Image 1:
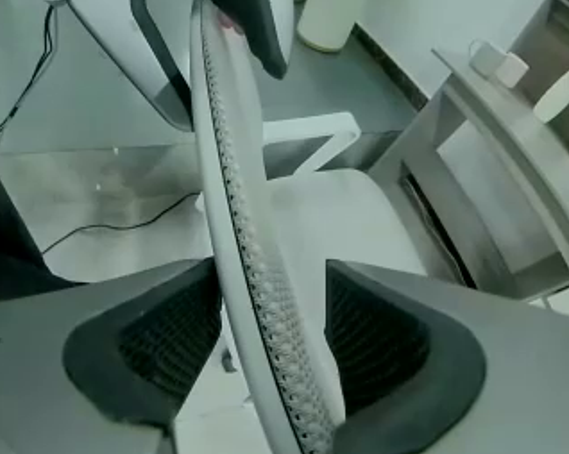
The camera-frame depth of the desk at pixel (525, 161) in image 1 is 51cm.
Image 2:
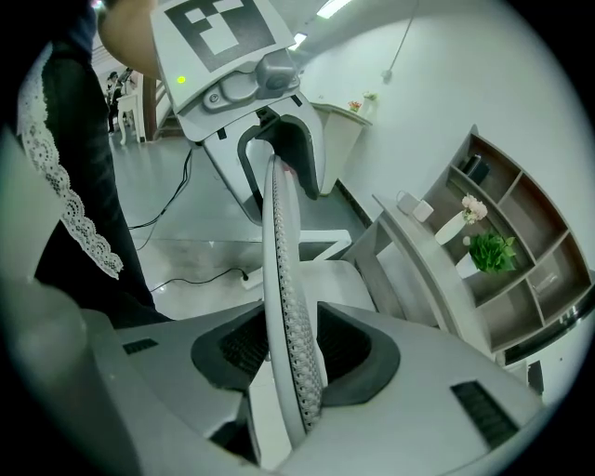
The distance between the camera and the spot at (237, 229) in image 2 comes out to 76cm.
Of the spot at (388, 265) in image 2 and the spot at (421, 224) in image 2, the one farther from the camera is the spot at (388, 265) in image 2.
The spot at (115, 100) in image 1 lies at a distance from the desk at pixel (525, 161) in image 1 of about 116cm.
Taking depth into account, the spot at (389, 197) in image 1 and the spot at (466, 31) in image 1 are 83cm apart.
